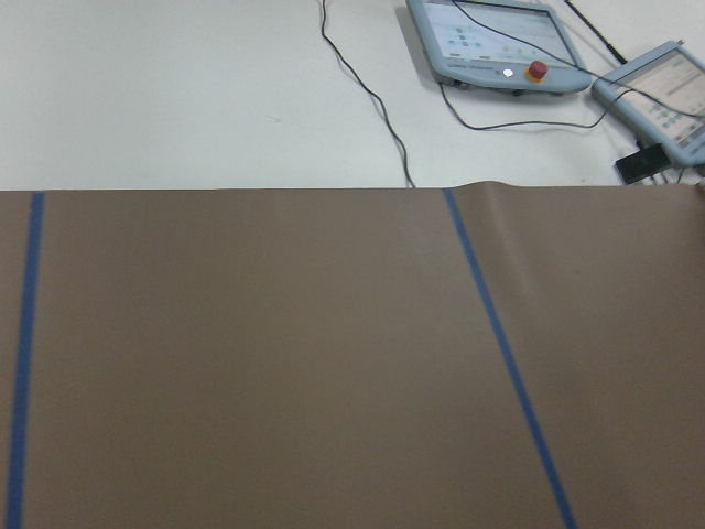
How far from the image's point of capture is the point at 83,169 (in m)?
0.59

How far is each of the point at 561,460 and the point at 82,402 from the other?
0.39 m

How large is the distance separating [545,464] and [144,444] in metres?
0.32

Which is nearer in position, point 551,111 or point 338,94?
point 338,94

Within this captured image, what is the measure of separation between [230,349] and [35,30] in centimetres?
56.6

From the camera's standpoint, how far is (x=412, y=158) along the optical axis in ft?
2.38

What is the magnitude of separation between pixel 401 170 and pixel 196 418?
1.458ft

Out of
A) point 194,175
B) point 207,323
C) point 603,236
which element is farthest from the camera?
point 194,175

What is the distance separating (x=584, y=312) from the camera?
1.718ft

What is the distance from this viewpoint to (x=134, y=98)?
0.66m

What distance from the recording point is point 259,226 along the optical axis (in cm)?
48.6

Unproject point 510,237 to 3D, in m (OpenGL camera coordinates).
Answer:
(0.169, 0.032, -0.550)

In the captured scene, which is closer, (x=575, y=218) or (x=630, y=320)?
(x=630, y=320)

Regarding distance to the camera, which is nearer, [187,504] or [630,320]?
[187,504]

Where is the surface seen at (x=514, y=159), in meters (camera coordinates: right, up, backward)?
(0.244, 0.163, -0.773)

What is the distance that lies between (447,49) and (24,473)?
0.78m

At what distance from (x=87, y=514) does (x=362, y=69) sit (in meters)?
0.68

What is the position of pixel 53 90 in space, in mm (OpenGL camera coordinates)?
(-373, 220, -636)

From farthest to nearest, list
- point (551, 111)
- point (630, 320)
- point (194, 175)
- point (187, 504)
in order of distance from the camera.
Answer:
point (551, 111)
point (194, 175)
point (630, 320)
point (187, 504)

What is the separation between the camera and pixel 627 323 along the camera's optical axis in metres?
0.53

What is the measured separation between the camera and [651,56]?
0.95 metres

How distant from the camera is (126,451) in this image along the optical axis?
1.206 feet

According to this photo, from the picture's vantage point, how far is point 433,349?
46.3cm
